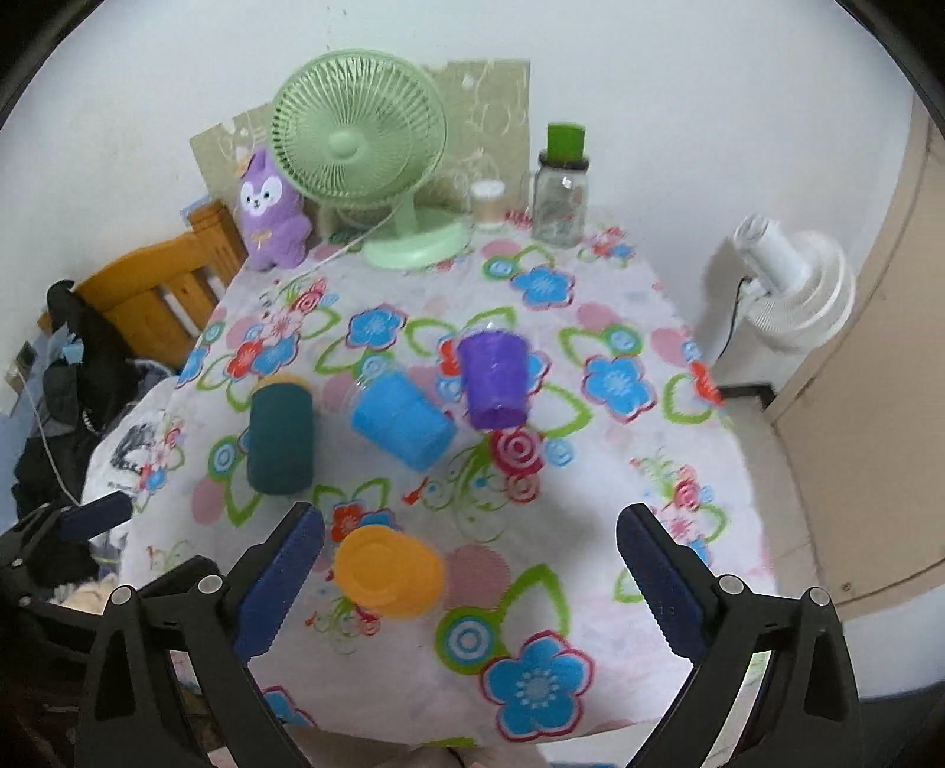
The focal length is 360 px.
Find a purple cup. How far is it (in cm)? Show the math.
Location: (495, 378)
Edges: (490, 329), (507, 428)
Apparent size = √((507 - 490)² + (428 - 329)²) = 100 px
Real size ≈ 9.0 cm
Depth = focal length · real size / apparent size = 360 · 9.0 / 100 = 32.4 cm
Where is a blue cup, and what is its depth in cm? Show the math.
Location: (401, 421)
Edges: (379, 448), (427, 396)
Apparent size = √((427 - 379)² + (448 - 396)²) = 71 px
Real size ≈ 6.0 cm
Depth = focal length · real size / apparent size = 360 · 6.0 / 71 = 30.4 cm
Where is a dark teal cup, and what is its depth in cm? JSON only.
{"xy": [280, 438], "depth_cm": 29.3}
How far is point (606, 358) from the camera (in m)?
0.382
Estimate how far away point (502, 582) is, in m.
0.263
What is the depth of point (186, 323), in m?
0.723
